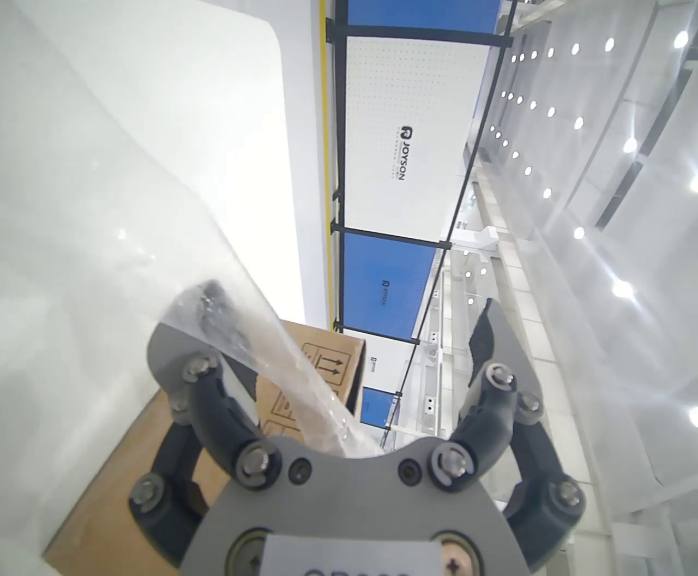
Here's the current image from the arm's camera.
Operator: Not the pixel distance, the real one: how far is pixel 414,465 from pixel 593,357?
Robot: around 9.15 metres
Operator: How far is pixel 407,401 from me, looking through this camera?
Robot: around 6.90 metres
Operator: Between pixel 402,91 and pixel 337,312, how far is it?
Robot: around 2.45 metres
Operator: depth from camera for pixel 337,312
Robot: around 3.45 metres
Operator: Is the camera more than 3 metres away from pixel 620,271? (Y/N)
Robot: Y
